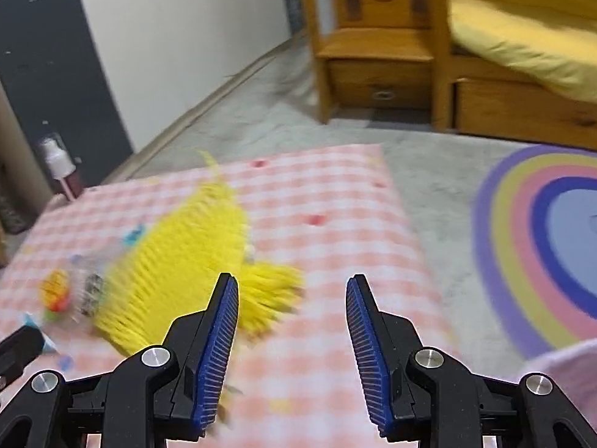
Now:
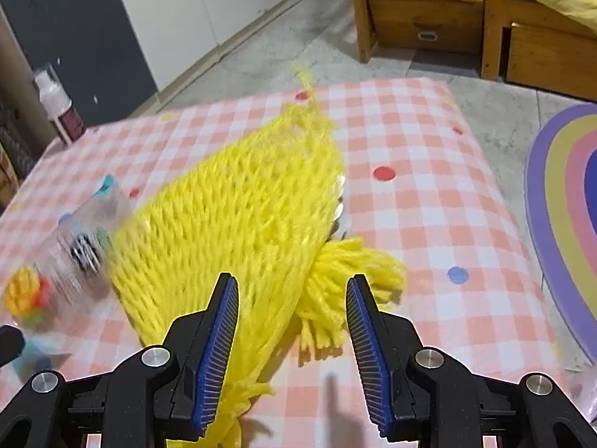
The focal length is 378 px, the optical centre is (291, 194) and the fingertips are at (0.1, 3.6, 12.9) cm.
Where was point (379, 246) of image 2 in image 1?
[312, 275]
